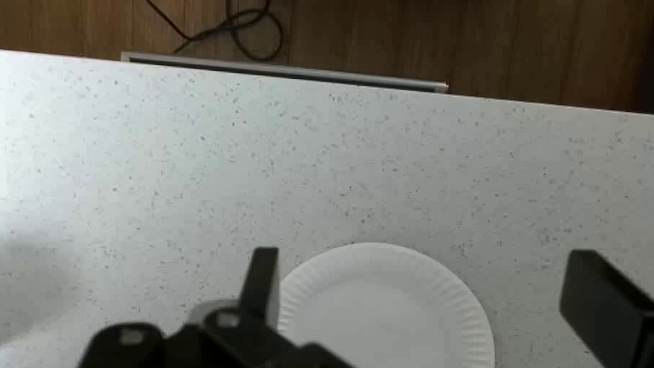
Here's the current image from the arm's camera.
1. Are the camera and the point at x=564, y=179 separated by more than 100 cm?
No.
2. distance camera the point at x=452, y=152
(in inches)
18.4 in.
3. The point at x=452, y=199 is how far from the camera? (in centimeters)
47.3 cm.
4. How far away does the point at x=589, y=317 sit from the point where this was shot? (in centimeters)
14.5 cm.
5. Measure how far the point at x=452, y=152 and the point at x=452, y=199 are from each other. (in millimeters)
42 mm.
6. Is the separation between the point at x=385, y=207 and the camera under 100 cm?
Yes.
